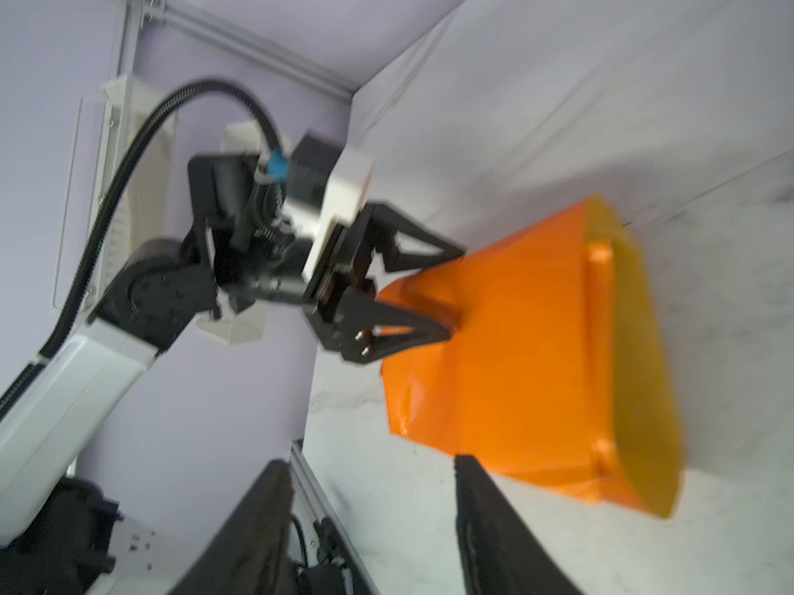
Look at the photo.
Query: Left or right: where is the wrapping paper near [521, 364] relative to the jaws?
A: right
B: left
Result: A
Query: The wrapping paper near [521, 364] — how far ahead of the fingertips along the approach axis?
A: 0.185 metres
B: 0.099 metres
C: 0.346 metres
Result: B
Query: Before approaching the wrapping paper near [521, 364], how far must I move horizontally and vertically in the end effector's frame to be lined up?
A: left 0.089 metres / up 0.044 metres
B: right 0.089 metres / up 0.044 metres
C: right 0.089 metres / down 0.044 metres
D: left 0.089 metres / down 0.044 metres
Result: C
